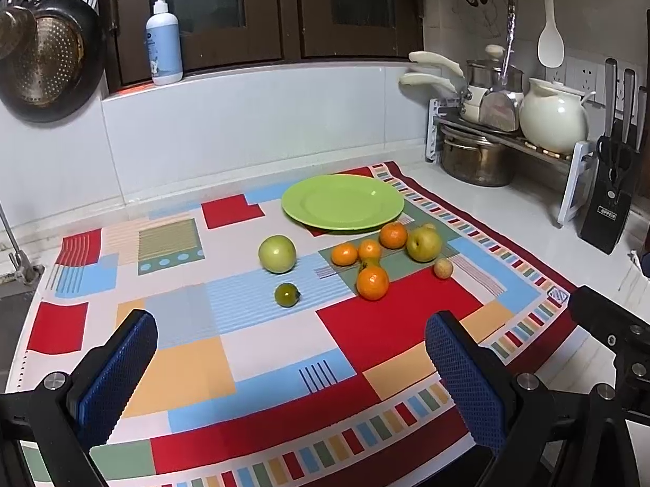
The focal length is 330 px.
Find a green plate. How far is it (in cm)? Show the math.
Location: (343, 200)
Edge pixels: (281, 202), (403, 202)
Size in pixels = 403 - 281 = 122 px
Real size ≈ 22.0 cm
Distance from the camera = focal length * real size / size in pixels = 330 * 22.0 / 122 = 59.5 cm
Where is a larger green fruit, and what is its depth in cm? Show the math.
Location: (278, 255)
Edge pixels: (277, 235), (277, 273)
Size in pixels = 273 - 235 = 38 px
Real size ≈ 5.0 cm
Distance from the camera = focal length * real size / size in pixels = 330 * 5.0 / 38 = 43.4 cm
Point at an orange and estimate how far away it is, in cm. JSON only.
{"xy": [393, 234], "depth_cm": 45.5}
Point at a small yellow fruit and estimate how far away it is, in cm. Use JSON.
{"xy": [443, 267], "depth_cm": 38.9}
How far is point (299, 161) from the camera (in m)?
0.679
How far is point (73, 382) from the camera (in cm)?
6.3
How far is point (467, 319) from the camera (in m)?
0.328
